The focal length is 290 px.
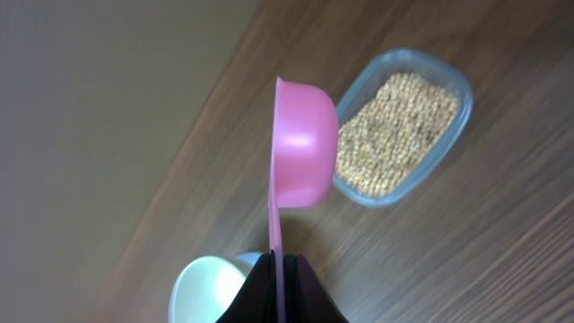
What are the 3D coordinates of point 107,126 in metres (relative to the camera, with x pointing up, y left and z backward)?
(0.057, 0.291, -0.475)

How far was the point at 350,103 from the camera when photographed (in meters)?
0.333

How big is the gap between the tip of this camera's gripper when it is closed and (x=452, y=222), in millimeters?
297

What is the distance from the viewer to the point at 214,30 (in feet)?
1.632

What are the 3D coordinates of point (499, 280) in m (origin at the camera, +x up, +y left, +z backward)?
(-0.122, -0.220, -0.294)

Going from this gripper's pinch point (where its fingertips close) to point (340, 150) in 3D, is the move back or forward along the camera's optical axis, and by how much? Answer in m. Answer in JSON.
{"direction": "forward", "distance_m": 0.241}

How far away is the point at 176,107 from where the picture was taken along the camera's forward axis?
542mm

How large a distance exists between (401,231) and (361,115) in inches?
5.82

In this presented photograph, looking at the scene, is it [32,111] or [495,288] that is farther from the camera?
[32,111]

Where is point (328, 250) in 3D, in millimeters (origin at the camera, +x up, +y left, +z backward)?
(-124, -62, -400)

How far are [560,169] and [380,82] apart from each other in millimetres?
192

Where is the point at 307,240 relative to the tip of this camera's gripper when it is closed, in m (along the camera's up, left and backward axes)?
(-0.081, -0.034, -0.326)

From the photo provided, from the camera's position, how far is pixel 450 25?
34.5 centimetres

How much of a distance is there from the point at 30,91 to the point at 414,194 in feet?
1.663

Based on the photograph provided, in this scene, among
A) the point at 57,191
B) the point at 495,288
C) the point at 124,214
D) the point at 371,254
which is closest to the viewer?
the point at 495,288

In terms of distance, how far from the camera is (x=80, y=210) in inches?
21.24

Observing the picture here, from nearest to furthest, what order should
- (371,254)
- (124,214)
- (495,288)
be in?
1. (495,288)
2. (371,254)
3. (124,214)

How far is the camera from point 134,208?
628mm

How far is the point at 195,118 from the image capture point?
58.7 centimetres

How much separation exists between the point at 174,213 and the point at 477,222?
1.708ft

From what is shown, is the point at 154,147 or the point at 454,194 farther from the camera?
the point at 154,147

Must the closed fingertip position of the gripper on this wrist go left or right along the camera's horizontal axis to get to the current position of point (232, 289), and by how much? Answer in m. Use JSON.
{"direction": "left", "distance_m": 0.076}

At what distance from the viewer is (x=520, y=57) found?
304 millimetres

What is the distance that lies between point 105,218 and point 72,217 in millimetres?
63

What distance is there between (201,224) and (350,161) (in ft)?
1.116

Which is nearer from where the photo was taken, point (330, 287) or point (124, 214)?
point (330, 287)

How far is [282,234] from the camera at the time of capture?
1.460 ft
